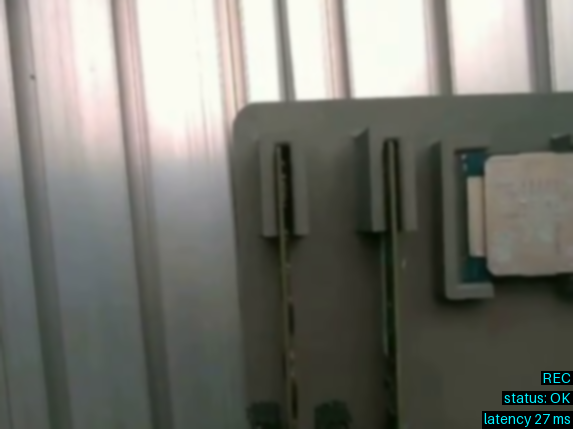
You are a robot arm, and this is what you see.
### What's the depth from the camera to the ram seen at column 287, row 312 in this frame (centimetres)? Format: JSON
{"answer_cm": 19.5}

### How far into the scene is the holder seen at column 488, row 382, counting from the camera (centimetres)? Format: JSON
{"answer_cm": 20.6}

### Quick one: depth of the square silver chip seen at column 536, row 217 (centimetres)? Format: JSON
{"answer_cm": 19.5}

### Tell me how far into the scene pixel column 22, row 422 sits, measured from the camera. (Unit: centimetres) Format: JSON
{"answer_cm": 20.1}

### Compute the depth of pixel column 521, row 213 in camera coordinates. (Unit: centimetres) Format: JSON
{"answer_cm": 19.5}

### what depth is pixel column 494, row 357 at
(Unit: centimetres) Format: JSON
{"answer_cm": 20.7}

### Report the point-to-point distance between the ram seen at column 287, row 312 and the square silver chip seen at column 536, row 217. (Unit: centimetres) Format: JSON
{"answer_cm": 9.4}

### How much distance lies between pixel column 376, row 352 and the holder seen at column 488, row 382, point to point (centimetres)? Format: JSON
{"answer_cm": 4.5}

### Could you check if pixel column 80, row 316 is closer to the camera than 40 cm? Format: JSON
{"answer": true}

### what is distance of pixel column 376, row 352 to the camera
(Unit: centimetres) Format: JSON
{"answer_cm": 20.3}

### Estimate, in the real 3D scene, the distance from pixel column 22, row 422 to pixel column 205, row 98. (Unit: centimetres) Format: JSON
{"answer_cm": 14.4}

